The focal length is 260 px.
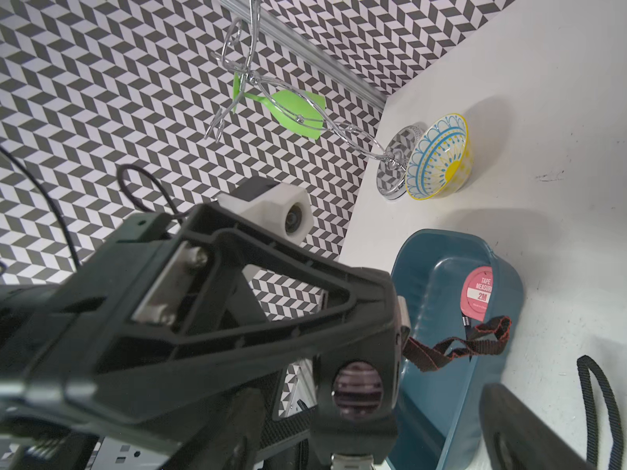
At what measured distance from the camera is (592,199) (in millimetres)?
203

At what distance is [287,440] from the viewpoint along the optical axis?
110 millimetres

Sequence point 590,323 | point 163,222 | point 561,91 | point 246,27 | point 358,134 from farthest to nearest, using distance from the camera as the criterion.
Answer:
1. point 358,134
2. point 246,27
3. point 561,91
4. point 590,323
5. point 163,222

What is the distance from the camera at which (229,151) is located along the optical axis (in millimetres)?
615

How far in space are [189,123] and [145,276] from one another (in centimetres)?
58.5

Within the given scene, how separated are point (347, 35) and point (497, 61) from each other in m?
0.318

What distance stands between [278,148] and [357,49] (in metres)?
0.268

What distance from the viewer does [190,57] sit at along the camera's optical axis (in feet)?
1.892

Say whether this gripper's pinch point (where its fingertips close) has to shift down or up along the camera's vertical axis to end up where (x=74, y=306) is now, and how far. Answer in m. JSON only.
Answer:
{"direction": "up", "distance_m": 0.035}

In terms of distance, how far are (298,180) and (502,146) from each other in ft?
1.490

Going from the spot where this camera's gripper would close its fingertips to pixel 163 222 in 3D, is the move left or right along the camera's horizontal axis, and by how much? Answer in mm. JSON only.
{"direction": "left", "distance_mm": 75}

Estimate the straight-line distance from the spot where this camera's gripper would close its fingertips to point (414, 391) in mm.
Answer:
279

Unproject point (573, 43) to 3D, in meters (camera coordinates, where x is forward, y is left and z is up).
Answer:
(0.262, -0.289, 0.201)

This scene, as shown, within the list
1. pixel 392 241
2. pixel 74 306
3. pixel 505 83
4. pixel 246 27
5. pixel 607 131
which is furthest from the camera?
pixel 246 27

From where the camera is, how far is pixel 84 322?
0.078 meters

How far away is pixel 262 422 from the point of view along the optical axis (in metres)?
0.084

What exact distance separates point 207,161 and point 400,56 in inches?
18.16

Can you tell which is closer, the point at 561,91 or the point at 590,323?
the point at 590,323

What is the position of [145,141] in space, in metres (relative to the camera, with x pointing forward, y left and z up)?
(0.568, 0.323, 0.169)

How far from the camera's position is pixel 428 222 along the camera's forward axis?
0.380 m

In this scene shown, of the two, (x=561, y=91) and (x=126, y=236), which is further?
(x=561, y=91)

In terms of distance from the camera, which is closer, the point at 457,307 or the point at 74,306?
the point at 74,306

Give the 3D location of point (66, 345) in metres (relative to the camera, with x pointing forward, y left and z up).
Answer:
(0.075, 0.062, -0.026)

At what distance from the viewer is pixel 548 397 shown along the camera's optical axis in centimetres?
19.3

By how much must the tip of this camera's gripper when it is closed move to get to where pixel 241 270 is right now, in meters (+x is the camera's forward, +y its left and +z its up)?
(0.019, 0.046, 0.040)

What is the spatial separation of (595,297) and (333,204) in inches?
22.13

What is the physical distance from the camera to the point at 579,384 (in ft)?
0.580
